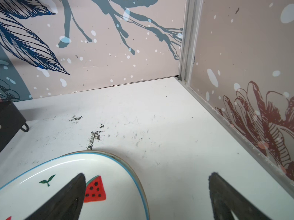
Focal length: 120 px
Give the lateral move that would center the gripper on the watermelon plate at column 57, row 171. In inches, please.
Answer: 5.3in to the left.
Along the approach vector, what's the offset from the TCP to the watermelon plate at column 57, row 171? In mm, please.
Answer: 66mm.
